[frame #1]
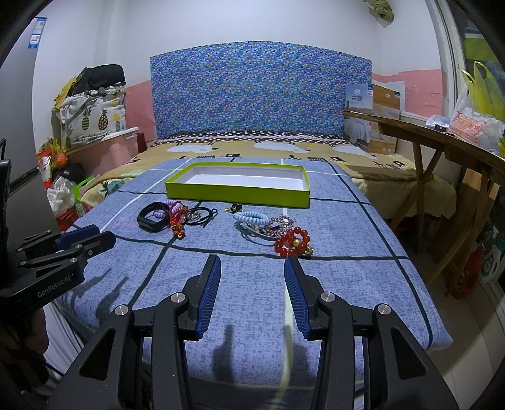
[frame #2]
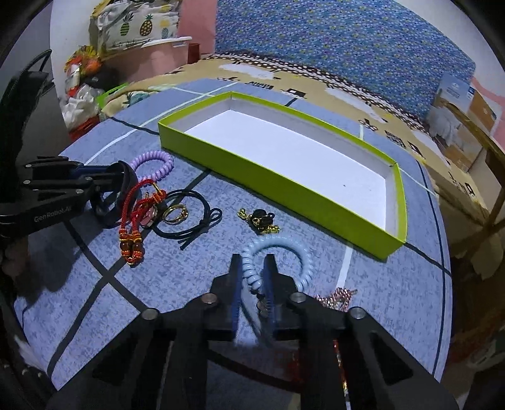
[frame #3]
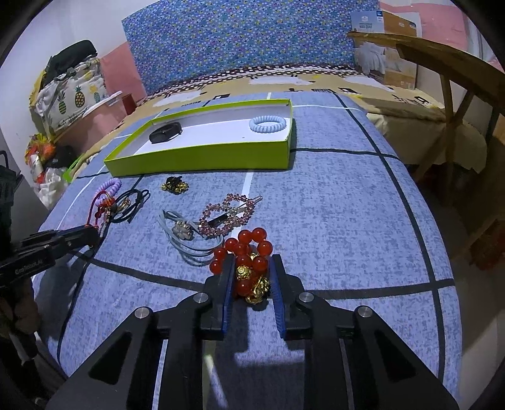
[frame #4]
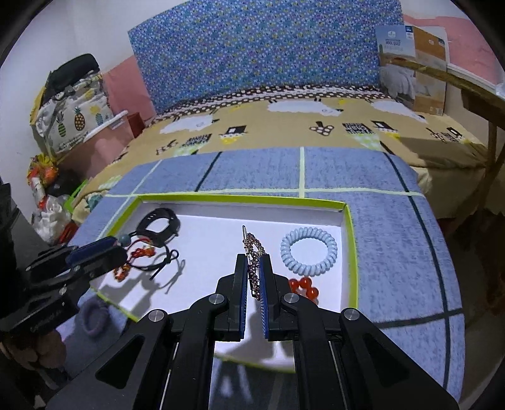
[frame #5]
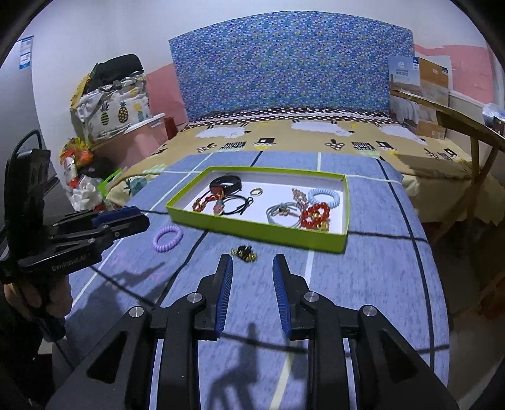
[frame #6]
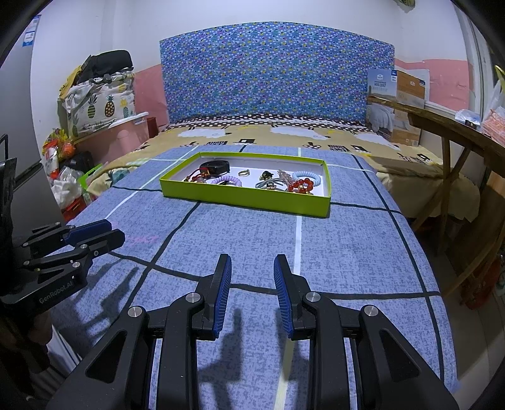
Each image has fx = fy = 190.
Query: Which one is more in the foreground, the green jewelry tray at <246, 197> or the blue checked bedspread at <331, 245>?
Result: the blue checked bedspread
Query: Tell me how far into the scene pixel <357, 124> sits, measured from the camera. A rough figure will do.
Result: 1303 mm
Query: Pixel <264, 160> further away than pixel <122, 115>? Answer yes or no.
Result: no
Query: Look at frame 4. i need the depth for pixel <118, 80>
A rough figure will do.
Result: 1019 mm
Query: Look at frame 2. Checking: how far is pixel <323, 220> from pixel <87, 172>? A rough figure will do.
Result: 217 mm
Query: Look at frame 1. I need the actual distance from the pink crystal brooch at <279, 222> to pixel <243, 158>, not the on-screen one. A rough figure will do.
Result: 395 mm
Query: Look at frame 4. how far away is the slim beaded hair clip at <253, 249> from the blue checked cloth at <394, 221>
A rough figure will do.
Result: 170 mm
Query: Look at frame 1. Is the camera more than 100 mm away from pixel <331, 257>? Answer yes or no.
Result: yes
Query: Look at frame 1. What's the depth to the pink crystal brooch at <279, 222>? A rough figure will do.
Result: 281 mm
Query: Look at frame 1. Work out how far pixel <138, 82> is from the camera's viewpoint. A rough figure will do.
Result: 1262 mm
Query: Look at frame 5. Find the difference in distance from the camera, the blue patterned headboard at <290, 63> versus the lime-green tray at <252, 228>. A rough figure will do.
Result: 827 mm
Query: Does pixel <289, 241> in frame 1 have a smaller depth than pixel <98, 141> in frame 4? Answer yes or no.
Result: yes
